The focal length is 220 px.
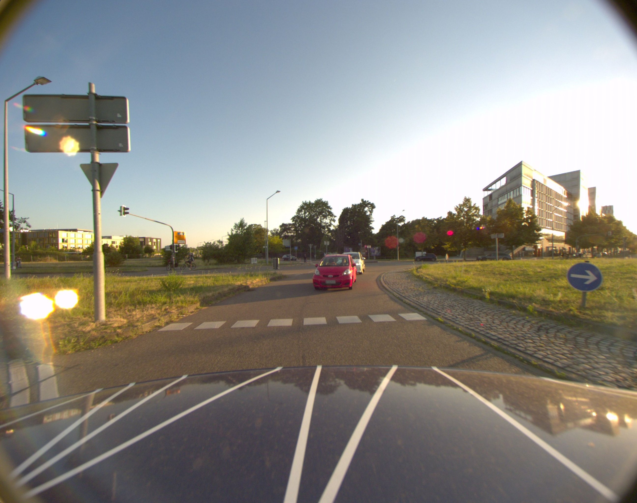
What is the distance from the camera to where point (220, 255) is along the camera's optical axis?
114 feet

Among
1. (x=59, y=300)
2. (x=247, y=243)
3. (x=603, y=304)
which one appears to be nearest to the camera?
(x=603, y=304)

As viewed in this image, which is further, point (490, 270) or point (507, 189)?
point (507, 189)

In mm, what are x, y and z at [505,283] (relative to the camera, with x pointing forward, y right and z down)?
(8978, 7445, 1174)

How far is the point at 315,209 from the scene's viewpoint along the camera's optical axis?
7174 centimetres

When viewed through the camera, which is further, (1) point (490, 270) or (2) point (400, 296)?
(1) point (490, 270)

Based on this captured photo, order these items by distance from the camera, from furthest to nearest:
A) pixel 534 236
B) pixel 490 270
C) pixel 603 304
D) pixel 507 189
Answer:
pixel 507 189 → pixel 534 236 → pixel 490 270 → pixel 603 304

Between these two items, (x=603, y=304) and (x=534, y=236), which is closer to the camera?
(x=603, y=304)

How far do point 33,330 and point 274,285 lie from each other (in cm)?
795

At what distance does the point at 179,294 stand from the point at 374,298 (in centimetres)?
726

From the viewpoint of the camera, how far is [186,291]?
9.01 m

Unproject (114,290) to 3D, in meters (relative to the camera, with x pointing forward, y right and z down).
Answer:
(8.99, -8.27, 1.45)

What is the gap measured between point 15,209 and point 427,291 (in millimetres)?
46080

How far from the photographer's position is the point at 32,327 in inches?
186

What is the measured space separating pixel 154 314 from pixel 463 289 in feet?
30.9

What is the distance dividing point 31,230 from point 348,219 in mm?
55820

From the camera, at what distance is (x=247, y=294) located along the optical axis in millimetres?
9587

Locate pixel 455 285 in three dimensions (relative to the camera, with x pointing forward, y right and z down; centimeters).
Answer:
(834, 505, 119)

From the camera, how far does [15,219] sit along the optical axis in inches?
1083

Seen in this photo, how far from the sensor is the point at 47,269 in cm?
3056

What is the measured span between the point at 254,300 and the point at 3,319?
20.0ft

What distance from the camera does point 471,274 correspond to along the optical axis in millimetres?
12489

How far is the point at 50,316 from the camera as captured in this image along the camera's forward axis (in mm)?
5598
